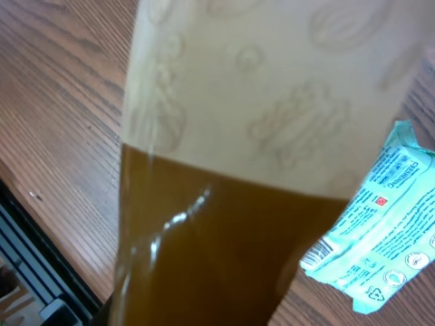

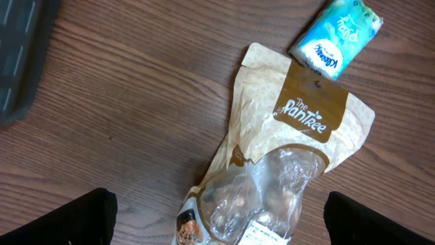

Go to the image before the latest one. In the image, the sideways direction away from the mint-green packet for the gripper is left.
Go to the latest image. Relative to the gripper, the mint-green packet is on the right.
